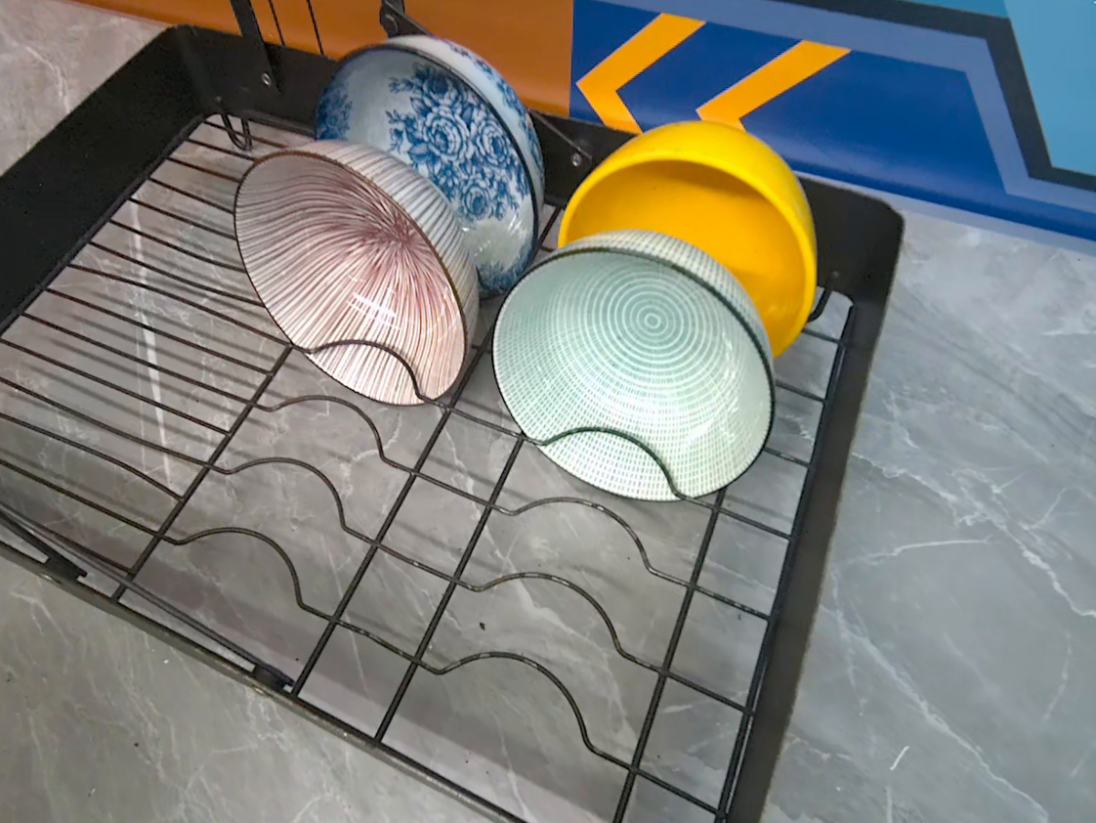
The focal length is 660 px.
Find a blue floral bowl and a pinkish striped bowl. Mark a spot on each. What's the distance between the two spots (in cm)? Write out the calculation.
Blue floral bowl: pixel (414, 96), depth ≈ 32.4 cm
Pinkish striped bowl: pixel (350, 230), depth ≈ 31.7 cm
Offset in the image plane ≈ 7.1 cm
Depth offset = 32.4 - 31.7 = 0.7 cm
Straight-line distance = sqrt(offset in the image plane^2 + depth offset^2) = sqrt(7.1^2 + 0.7^2) = 7.1 cm
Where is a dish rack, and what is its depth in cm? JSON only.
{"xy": [538, 637], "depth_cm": 28.2}
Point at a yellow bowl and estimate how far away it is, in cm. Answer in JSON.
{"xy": [734, 209], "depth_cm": 27.7}
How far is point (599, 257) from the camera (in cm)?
23.9
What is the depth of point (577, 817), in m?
0.252
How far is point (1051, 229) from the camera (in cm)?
39.4
